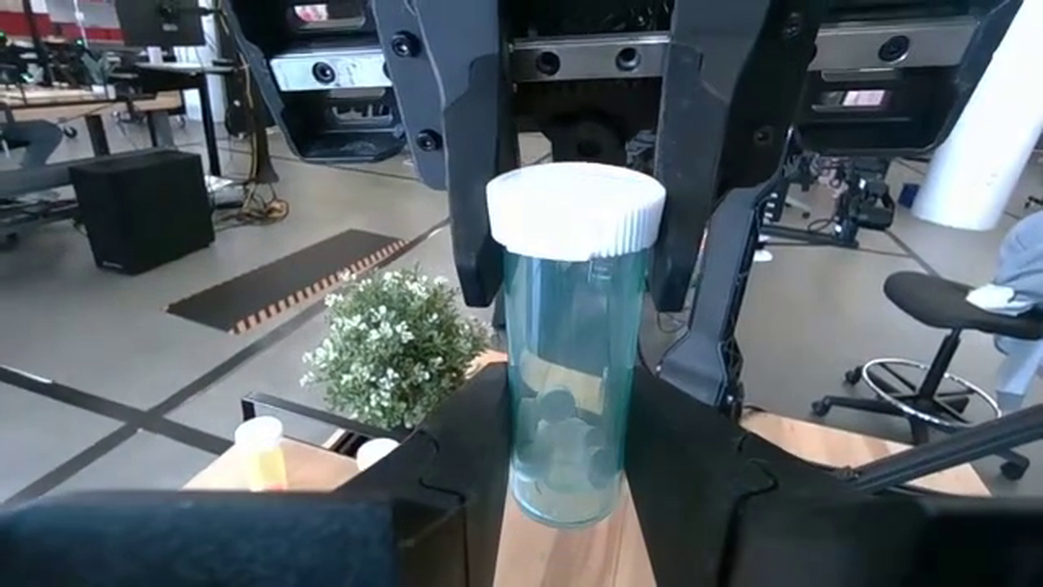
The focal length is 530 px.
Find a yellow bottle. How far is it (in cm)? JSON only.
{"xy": [258, 432], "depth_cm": 33.5}
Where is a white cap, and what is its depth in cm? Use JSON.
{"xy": [574, 211], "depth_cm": 7.7}
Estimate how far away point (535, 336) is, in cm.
8.8
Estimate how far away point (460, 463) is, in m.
0.07
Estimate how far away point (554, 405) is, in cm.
9.1
